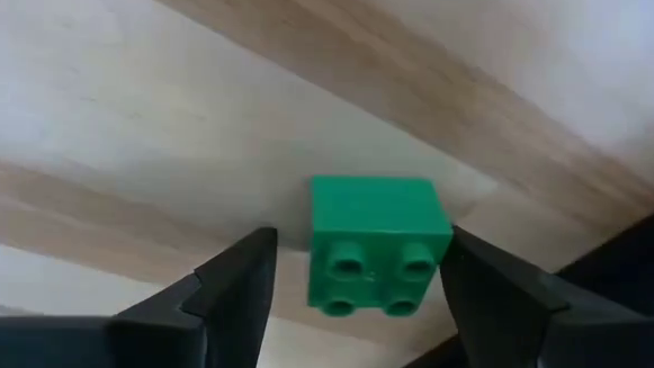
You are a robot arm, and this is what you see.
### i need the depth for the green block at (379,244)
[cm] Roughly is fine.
Approximately 8 cm

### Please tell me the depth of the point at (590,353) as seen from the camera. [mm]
Approximately 53 mm

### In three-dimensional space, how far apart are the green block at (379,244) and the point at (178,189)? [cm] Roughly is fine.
Approximately 5 cm

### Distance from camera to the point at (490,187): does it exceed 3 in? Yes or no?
Yes

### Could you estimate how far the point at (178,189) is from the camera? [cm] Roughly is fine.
Approximately 10 cm

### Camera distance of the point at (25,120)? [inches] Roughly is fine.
Approximately 3 in

